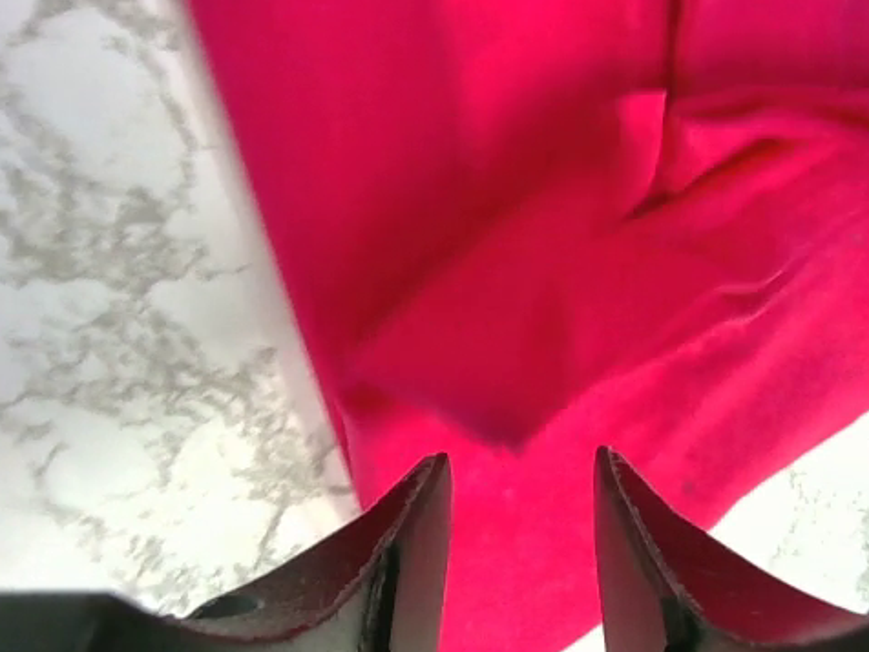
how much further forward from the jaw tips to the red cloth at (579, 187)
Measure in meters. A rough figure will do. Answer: 0.07 m
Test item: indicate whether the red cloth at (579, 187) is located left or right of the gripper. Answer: right
